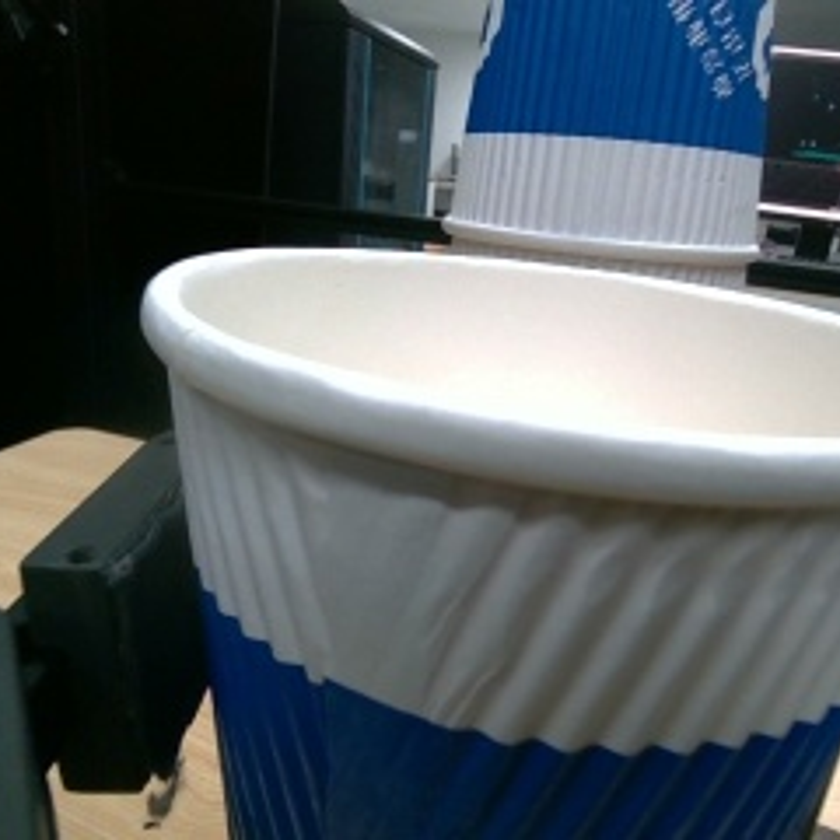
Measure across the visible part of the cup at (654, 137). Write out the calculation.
True size ≈ 6.6 cm
Endpoints: (466, 125), (759, 144)
Apparent size = √((759 - 466)² + (144 - 125)²) = 294 px
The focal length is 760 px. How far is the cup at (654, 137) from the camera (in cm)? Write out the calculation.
Distance = focal length × true size / apparent size = 760 × 6.6 / 294 = 17.1 cm
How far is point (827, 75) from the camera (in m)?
1.592
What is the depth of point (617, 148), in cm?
15.7
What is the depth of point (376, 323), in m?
0.092
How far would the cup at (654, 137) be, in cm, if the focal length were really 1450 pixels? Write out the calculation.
Distance = focal length × true size / apparent size = 1450 × 6.6 / 294 = 32.6 cm
